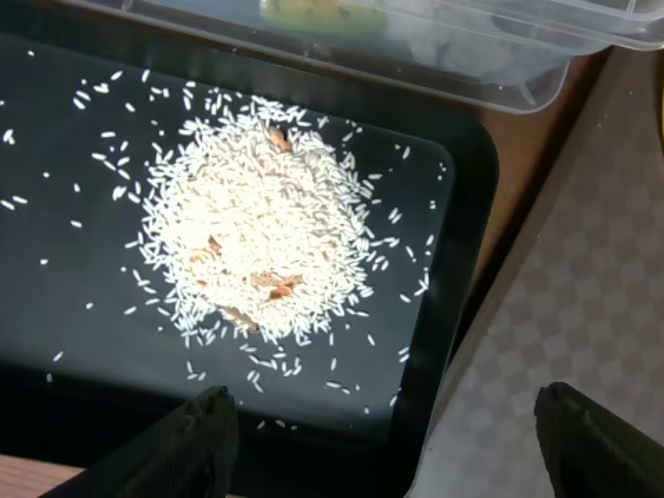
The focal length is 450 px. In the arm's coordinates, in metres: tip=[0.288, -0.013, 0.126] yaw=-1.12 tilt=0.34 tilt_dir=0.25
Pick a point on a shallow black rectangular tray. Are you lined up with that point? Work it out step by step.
Shallow black rectangular tray: at (58, 422)
Spot straight below the gripper: (363, 283)
Offset right in the picture ≈ -0.150 m
Offset up in the picture ≈ -0.069 m
Picture right, in the arm's axes = (cos(yaw), sin(yaw)) = (cos(-1.12), sin(-1.12)) = (0.436, -0.900)
Picture up, in the arm's axes = (-sin(yaw), cos(yaw)) = (0.900, 0.436)
Move = offset right * picture right + offset up * picture up = -0.150 * (0.436, -0.900) + (-0.069) * (0.900, 0.436) = (-0.128, 0.105) m
Goal = tip + move = (0.288, -0.013) + (-0.128, 0.105) = (0.160, 0.092) m
Length of the move = sqrt((-0.128)^2 + 0.105^2) = 0.166 m
Lined up (within 0.02 m)? 0.166 >= 0.02, so no
